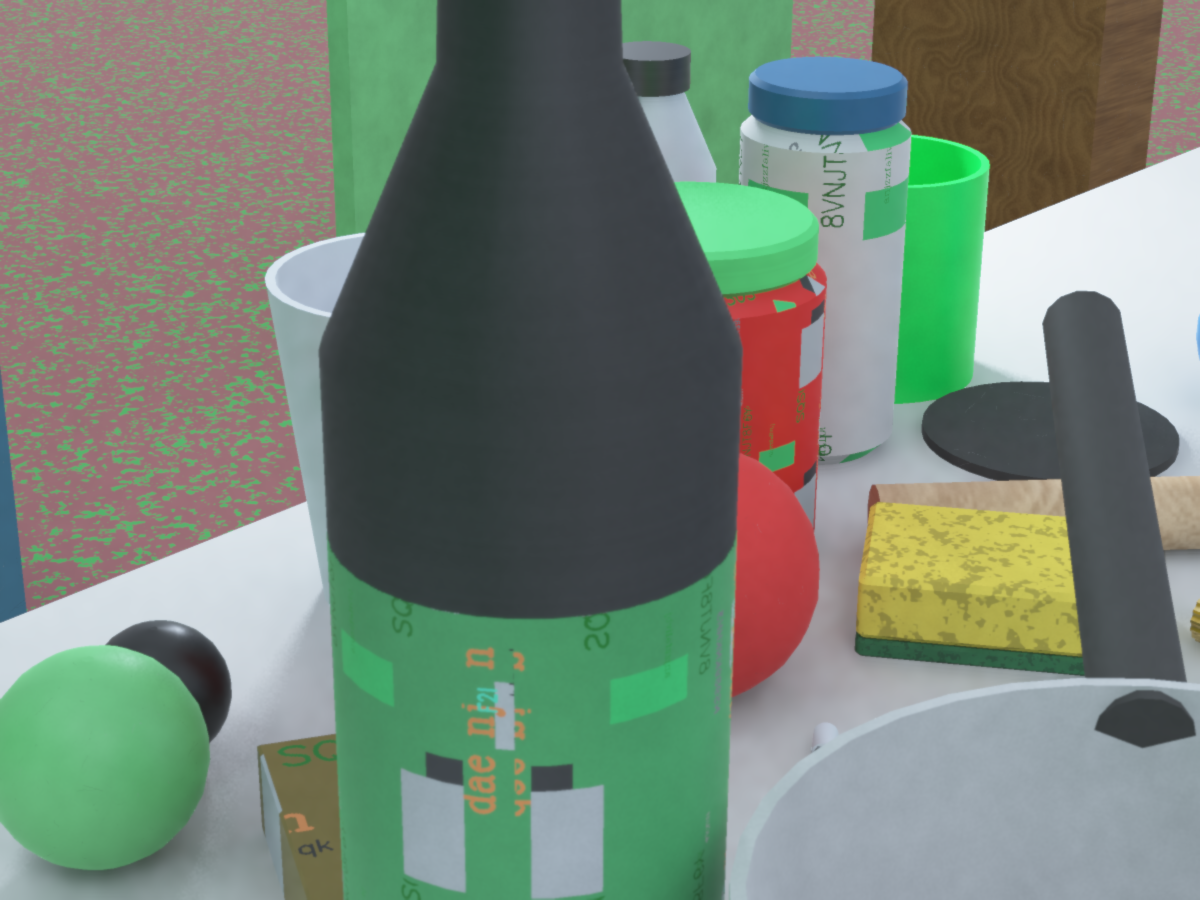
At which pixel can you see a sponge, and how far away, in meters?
(968, 589), 0.665 meters

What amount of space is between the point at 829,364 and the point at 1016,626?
0.156 metres

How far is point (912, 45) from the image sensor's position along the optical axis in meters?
2.332

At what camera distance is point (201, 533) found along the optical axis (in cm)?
229.8

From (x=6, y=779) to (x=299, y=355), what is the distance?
166mm

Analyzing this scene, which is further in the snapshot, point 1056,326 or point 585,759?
point 1056,326

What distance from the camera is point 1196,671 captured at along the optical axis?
672 millimetres

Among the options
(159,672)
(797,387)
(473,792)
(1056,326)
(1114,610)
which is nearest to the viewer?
(473,792)

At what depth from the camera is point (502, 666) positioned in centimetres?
38.4

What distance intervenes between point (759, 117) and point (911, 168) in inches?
5.80

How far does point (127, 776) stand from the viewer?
544 millimetres

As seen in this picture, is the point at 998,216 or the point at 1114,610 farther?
the point at 998,216

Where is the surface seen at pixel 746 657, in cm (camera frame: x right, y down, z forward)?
(4.1, 5.8, 62.2)

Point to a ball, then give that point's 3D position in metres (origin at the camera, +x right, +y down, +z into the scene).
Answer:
[99,757], at (-0.122, 0.075, 0.542)

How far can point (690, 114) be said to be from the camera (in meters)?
0.801

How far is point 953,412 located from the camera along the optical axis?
2.784 feet

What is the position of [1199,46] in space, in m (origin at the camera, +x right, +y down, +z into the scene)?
(1.166, -0.785, 4.331)

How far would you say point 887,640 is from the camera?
0.676 metres

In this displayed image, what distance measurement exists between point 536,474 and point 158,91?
12.231 ft
